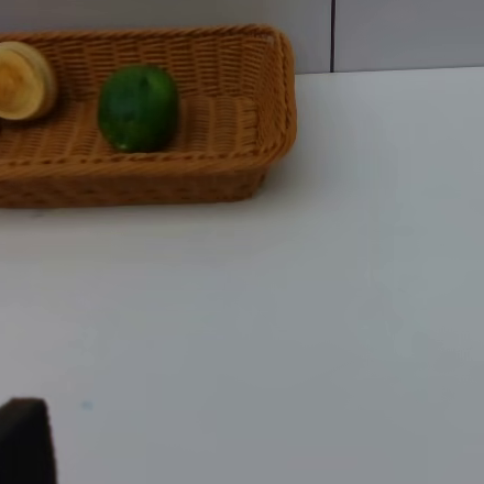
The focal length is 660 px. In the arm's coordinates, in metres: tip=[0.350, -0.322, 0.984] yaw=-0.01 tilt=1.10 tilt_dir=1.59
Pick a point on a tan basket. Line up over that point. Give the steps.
Tan basket: pixel (123, 183)
Where the gripper would land: below the image
Error right in the image ≈ -0.140 m
Error up in the image ≈ 0.321 m
Image right, in the arm's axes = (cos(yaw), sin(yaw)) = (cos(-0.01), sin(-0.01)) = (1.000, -0.010)
Image up, in the arm's axes = (-sin(yaw), cos(yaw)) = (0.010, 1.000)
Move = error right × image right + error up × image up = -0.140 × (1.000, -0.010) + 0.321 × (0.010, 1.000) = (-0.137, 0.322) m
Target = tip + move = (0.350, -0.322) + (-0.137, 0.322) = (0.213, 0.000) m
Distance to move = √((-0.137)² + 0.322²) = 0.350 m
Lined up before moving (within 0.02 m)? 0.350 ≥ 0.02, so no
